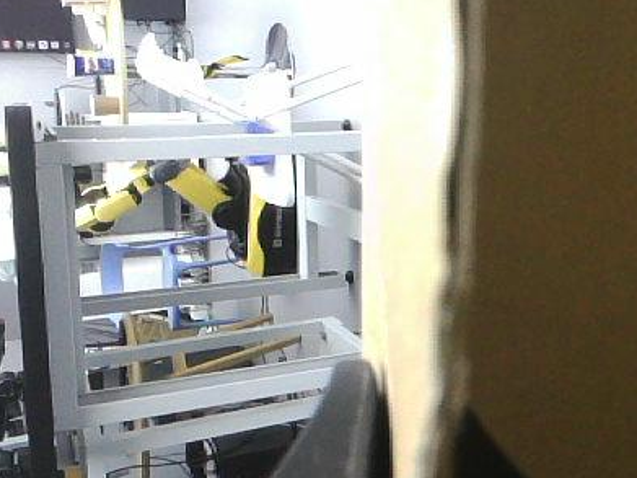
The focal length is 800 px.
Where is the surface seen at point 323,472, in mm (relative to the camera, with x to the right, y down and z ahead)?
(1, 24, 86)

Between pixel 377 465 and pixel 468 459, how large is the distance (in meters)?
0.011

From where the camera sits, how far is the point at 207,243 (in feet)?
13.826

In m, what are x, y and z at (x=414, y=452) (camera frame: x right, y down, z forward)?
(0.011, 0.024, 0.091)

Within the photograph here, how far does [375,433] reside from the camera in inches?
3.77

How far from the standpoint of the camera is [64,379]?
2.001m

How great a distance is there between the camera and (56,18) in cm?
443.9

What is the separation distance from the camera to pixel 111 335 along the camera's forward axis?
3524 millimetres

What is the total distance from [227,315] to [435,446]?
3.737m

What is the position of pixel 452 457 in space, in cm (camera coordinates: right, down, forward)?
(1.4, 2.4, 8.7)

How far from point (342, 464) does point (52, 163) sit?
1.934m

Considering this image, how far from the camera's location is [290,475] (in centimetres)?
8.6

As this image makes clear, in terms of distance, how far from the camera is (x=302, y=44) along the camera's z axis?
3130 mm

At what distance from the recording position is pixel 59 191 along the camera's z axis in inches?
75.65

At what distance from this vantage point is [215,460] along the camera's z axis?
3535mm
